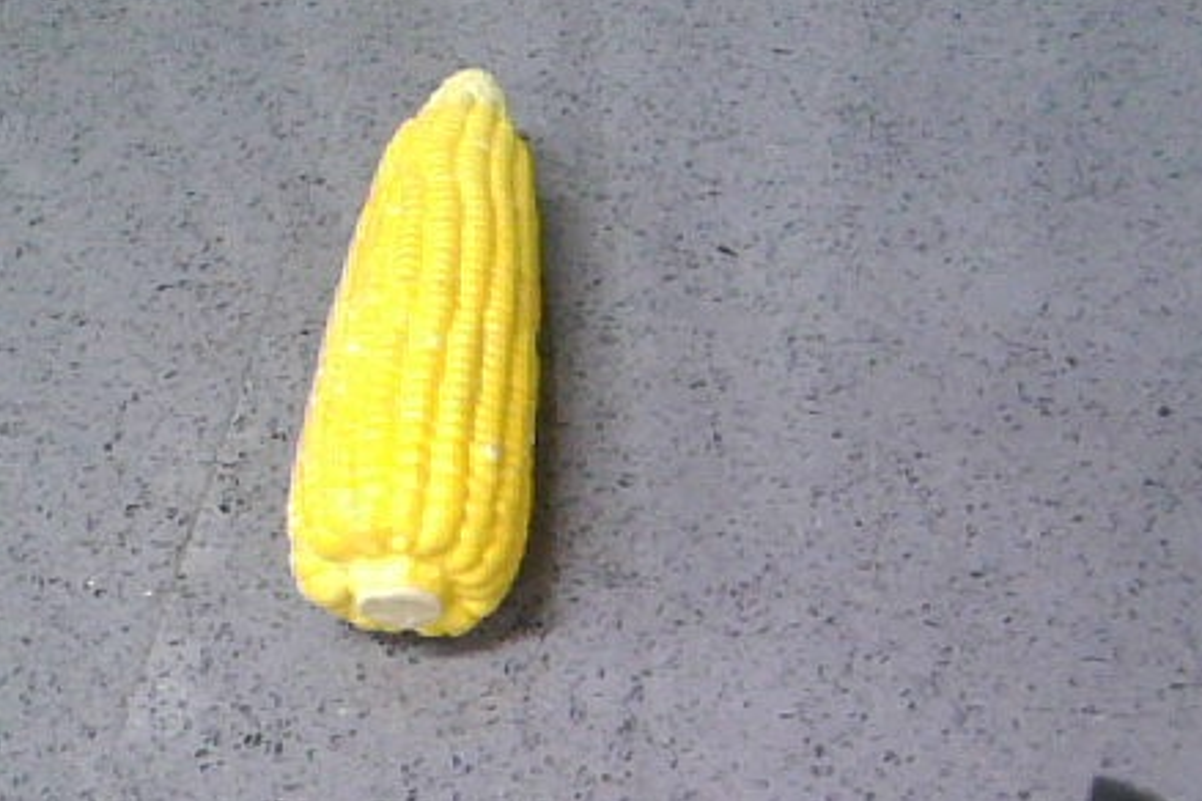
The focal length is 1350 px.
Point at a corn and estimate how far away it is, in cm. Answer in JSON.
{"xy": [415, 448], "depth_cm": 28.2}
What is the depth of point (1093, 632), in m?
0.31
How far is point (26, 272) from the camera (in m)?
0.38
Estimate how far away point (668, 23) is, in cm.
44.9
